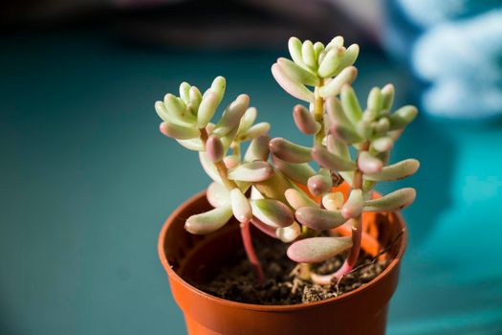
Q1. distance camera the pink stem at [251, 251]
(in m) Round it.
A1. 0.24 m.

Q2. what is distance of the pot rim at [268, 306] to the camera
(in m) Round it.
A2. 0.21 m.

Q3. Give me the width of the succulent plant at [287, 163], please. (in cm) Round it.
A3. 6 cm.

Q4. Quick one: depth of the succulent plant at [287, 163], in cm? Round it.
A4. 22 cm.

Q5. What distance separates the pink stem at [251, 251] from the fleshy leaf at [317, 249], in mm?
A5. 29 mm.

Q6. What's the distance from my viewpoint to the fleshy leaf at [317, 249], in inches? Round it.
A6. 8 in.

